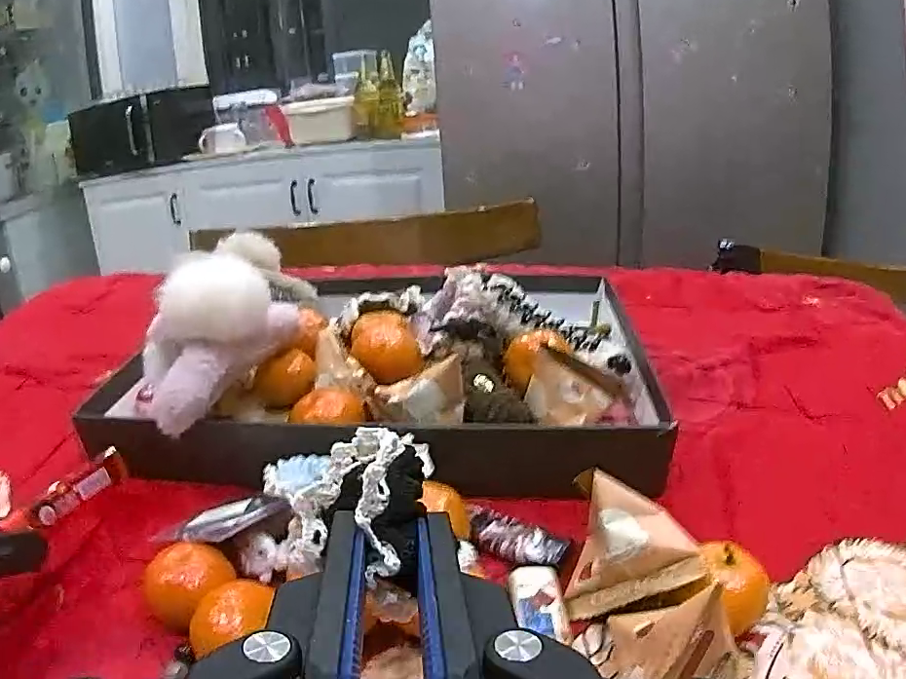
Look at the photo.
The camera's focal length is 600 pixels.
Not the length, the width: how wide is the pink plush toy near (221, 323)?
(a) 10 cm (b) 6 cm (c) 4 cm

(b) 6 cm

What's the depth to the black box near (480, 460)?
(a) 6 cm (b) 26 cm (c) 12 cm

(b) 26 cm

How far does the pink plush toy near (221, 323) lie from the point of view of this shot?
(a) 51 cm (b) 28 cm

(b) 28 cm

